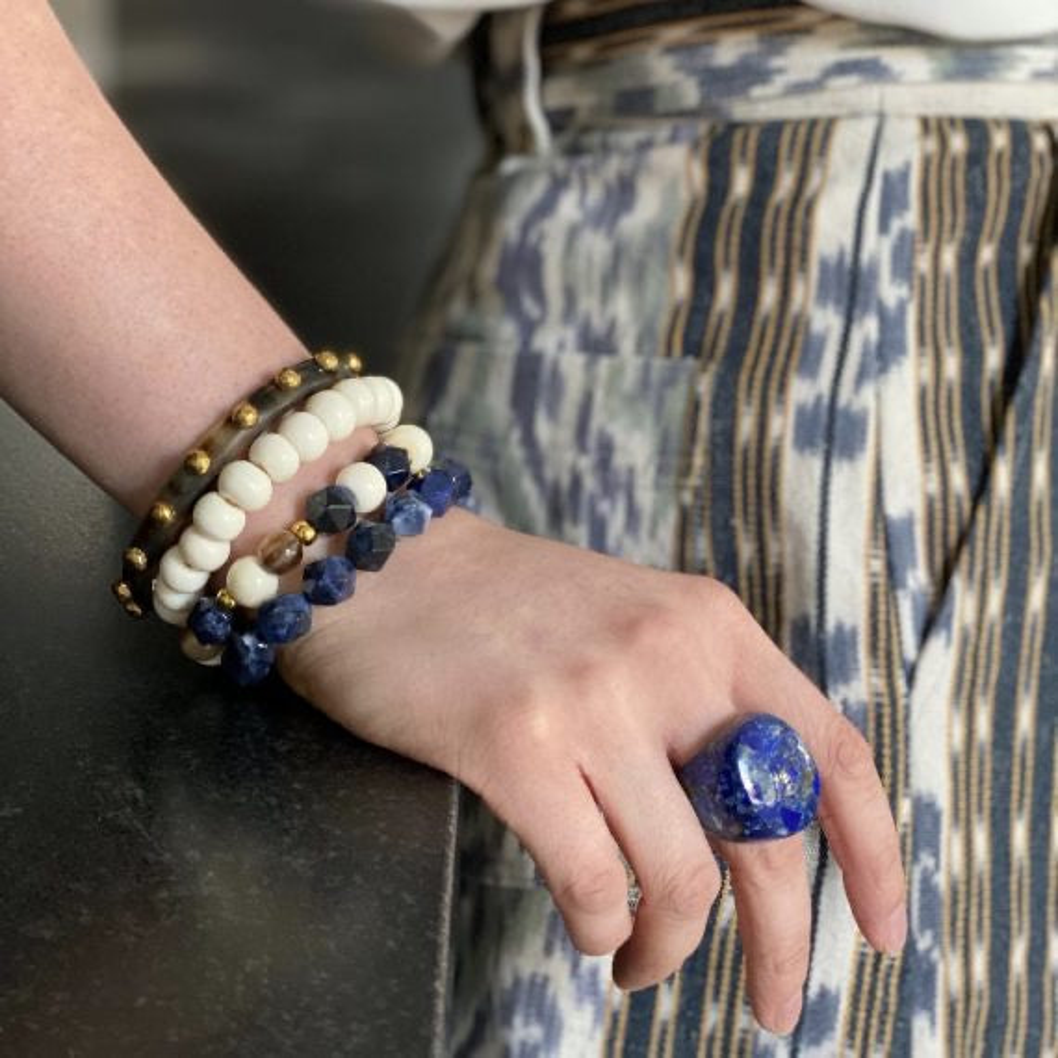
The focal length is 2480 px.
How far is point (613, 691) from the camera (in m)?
0.49
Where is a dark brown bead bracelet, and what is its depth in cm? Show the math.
Position in the image: (212, 466)
Opposite edges: (112, 591), (323, 351)
Size in pixels = √((323 − 112)² + (591 − 351)²) = 320 px
True size ≈ 6.5 cm
Depth = focal length × true size ÷ size in pixels = 2480 × 6.5 ÷ 320 = 50.4 cm
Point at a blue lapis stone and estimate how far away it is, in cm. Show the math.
Position in the image: (754, 780)
Opposite edges: (687, 793), (817, 771)
Size in pixels = √((817 − 687)² + (793 − 771)²) = 132 px
True size ≈ 2.6 cm
Depth = focal length × true size ÷ size in pixels = 2480 × 2.6 ÷ 132 = 48.8 cm
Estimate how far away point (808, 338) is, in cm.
62.5
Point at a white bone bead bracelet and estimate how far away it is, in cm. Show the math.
Position in the image: (281, 468)
Opposite edges: (175, 587), (387, 379)
Size in pixels = √((387 − 175)² + (587 − 379)²) = 297 px
True size ≈ 6.0 cm
Depth = focal length × true size ÷ size in pixels = 2480 × 6.0 ÷ 297 = 50.1 cm
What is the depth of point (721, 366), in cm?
63.2
